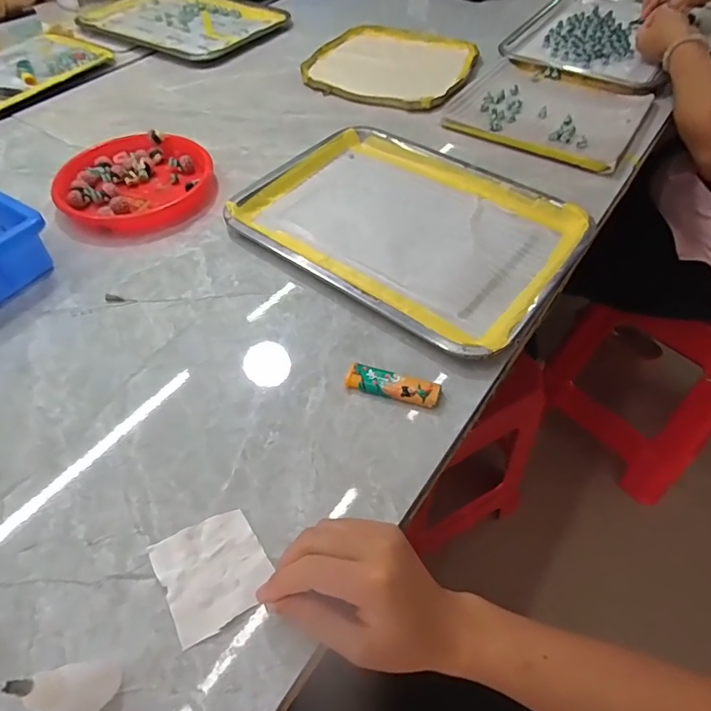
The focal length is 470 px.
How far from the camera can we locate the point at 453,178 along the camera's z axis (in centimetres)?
57.8

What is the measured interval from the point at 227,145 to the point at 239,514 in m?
0.525

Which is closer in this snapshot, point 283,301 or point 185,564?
point 185,564

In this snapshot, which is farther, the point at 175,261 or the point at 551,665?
the point at 175,261

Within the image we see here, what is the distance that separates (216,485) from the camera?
1.146 feet

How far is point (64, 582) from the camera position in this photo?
309 millimetres

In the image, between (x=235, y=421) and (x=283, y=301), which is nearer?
(x=235, y=421)

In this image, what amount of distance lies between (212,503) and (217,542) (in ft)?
0.098

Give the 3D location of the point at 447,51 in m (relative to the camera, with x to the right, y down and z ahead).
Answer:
(0.156, -0.516, 0.802)

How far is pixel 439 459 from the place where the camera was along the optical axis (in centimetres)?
35.8

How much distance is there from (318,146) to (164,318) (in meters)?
0.318

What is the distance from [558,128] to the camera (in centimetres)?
64.2

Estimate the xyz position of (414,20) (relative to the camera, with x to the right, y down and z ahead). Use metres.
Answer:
(0.133, -0.753, 1.061)

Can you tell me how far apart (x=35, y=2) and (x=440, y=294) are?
1.156 meters

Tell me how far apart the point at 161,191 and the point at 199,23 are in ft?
1.805

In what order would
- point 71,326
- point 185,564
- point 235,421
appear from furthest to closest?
point 71,326 > point 235,421 > point 185,564

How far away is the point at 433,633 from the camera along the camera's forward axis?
27.3 centimetres

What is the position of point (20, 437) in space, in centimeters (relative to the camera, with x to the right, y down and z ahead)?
(-26.6, 6.5, 37.5)

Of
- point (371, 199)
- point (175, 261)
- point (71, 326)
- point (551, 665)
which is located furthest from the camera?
point (371, 199)

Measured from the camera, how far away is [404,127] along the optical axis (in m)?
0.657

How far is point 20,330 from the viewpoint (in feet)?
1.457

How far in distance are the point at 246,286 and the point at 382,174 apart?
0.244 meters

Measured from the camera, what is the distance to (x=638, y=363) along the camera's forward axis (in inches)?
43.66
